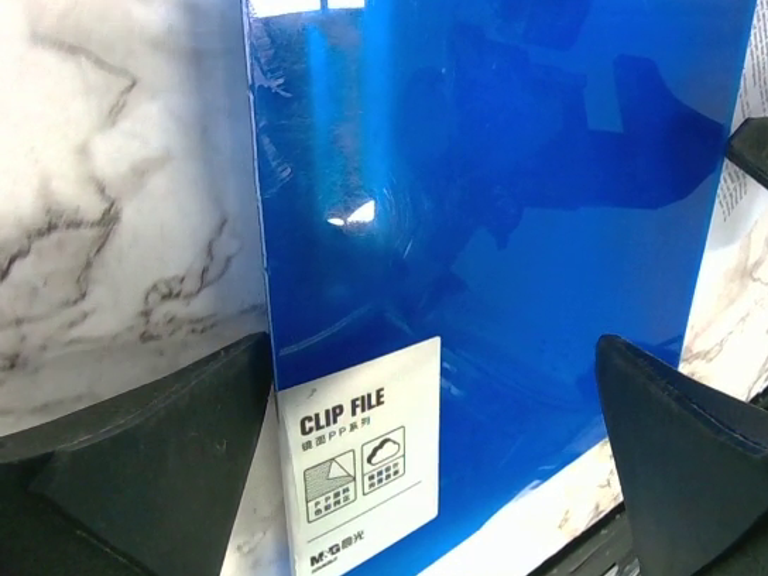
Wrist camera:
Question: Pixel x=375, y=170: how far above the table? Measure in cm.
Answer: about 0.0 cm

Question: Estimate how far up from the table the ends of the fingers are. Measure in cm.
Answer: about 3.2 cm

